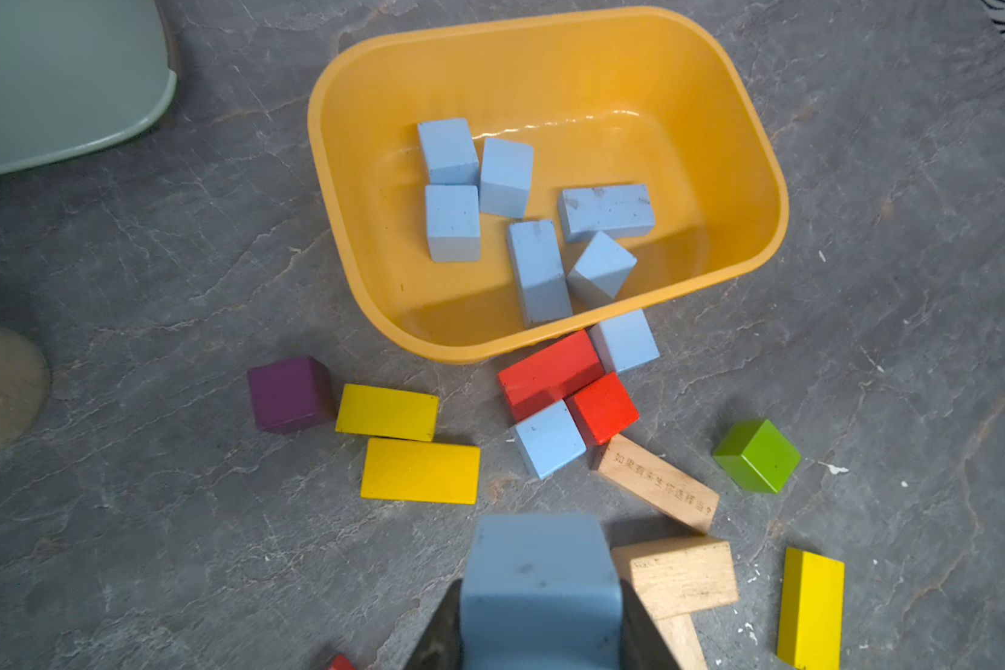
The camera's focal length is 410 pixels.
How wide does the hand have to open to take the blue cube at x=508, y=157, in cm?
roughly 2.9 centimetres

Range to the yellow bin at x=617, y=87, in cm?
roughly 28.2 centimetres

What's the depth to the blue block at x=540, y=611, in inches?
roughly 2.9 inches

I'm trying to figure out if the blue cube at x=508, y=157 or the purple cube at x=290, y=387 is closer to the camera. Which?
the purple cube

